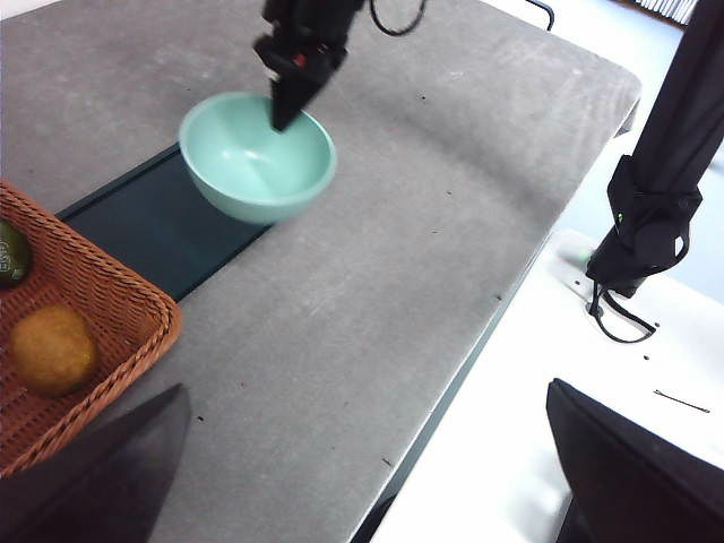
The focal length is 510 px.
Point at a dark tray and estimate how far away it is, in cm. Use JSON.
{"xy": [149, 217], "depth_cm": 54.2}
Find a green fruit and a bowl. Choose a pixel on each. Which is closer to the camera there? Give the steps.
Green fruit: pixel (16, 255), depth: about 44.0 cm
Bowl: pixel (260, 174), depth: about 55.5 cm
Depths: 44.0 < 55.5
Closer: green fruit
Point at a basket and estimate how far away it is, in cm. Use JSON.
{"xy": [134, 321], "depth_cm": 43.7}
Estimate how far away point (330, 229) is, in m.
0.575
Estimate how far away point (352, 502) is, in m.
0.405
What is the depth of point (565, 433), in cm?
11.1
